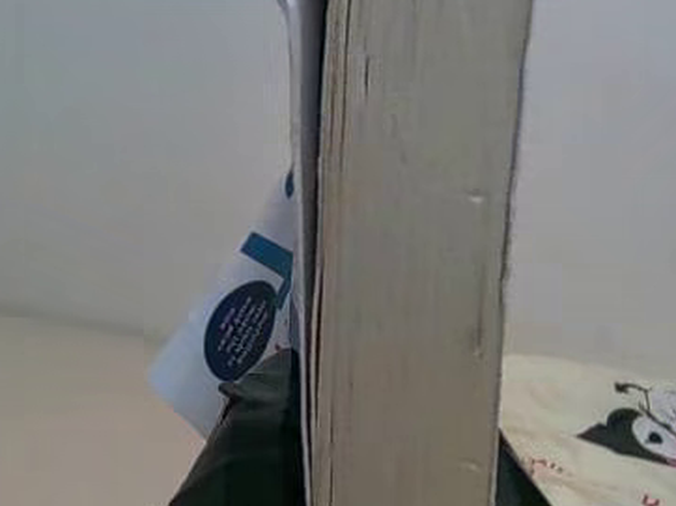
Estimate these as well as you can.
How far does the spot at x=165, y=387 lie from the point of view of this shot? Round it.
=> 20 centimeters.
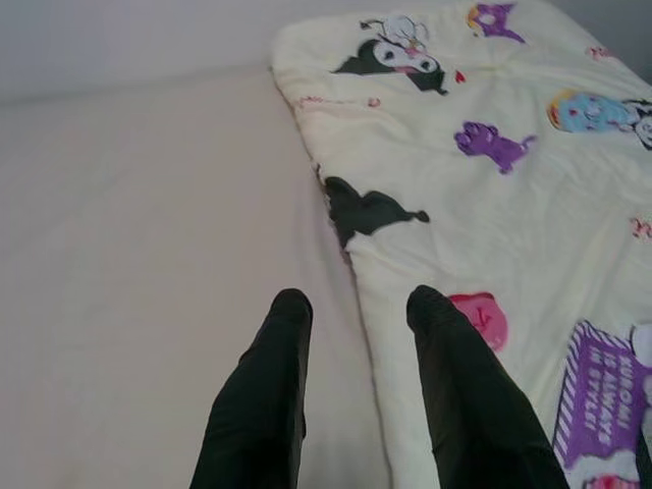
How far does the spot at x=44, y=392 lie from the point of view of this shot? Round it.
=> 44 centimeters.
